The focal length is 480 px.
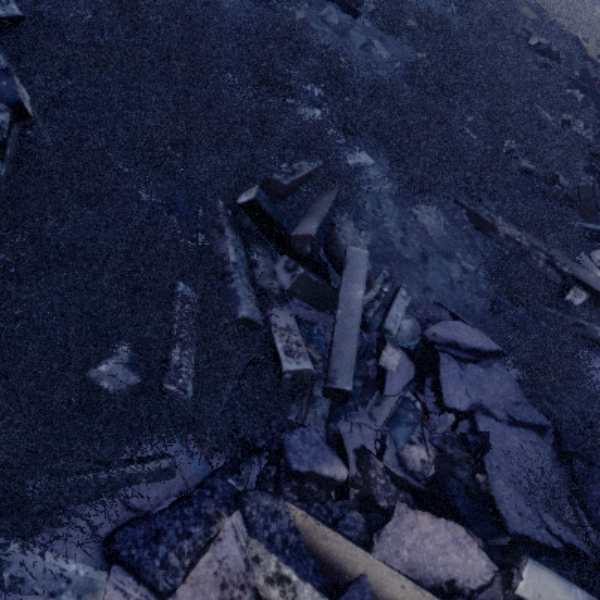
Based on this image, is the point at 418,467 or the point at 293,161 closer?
the point at 418,467

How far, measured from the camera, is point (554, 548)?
3.23m

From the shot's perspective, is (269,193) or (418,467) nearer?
(418,467)

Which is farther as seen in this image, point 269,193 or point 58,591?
point 269,193

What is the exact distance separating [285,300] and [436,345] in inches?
62.2

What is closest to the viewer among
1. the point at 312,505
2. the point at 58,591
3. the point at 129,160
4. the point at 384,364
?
the point at 58,591

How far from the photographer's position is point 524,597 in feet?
9.31

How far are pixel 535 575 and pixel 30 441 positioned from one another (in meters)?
2.91

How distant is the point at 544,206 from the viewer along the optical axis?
6513mm

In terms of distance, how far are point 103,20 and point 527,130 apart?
684cm

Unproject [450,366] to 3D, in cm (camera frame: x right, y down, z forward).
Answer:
(123, 55, 403)

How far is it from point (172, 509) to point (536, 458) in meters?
3.01

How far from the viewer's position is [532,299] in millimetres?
5416

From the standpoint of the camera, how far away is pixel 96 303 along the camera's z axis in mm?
2654

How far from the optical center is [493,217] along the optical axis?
235 inches

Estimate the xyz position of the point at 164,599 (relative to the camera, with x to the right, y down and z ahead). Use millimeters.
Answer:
(-622, 1371, 2136)

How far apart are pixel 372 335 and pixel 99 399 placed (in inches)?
90.9

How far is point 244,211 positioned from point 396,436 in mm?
2031

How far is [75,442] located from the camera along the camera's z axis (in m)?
2.15

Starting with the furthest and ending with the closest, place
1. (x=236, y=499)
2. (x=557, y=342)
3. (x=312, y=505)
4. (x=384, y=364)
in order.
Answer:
(x=557, y=342)
(x=384, y=364)
(x=312, y=505)
(x=236, y=499)

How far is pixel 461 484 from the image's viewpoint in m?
3.42

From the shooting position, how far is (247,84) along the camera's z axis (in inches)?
190

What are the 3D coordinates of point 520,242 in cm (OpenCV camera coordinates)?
(254, -66, 572)
